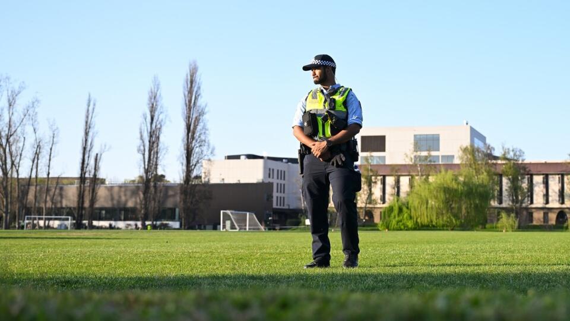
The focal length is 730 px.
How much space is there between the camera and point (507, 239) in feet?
77.5

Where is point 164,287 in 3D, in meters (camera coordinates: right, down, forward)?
(-0.89, 0.93, 5.39)

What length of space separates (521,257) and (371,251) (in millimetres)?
3230

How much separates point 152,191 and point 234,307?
2678 inches

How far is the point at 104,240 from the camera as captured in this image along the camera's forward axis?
870 inches

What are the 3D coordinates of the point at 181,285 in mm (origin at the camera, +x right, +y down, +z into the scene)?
(-777, 943, 5527)

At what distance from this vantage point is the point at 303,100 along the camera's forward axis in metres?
8.32

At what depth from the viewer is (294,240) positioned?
2372cm

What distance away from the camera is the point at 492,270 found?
730cm

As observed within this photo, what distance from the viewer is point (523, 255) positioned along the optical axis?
11.1 m

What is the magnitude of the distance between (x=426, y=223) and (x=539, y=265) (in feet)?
151

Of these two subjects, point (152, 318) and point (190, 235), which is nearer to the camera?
point (152, 318)

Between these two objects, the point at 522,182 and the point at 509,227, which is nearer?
the point at 509,227

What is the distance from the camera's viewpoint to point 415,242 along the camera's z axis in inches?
816

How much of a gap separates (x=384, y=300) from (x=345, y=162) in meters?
5.57

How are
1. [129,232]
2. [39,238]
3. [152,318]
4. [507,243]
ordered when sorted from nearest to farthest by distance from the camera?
[152,318] < [507,243] < [39,238] < [129,232]

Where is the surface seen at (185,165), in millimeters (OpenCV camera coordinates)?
(-9380, 476, 69125)

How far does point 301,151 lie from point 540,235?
2742cm

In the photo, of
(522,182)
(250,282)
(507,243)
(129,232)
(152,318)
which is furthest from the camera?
(522,182)

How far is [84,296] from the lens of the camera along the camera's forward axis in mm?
2594

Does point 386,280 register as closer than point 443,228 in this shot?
Yes

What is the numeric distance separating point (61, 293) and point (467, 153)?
7352 cm

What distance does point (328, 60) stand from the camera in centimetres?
817
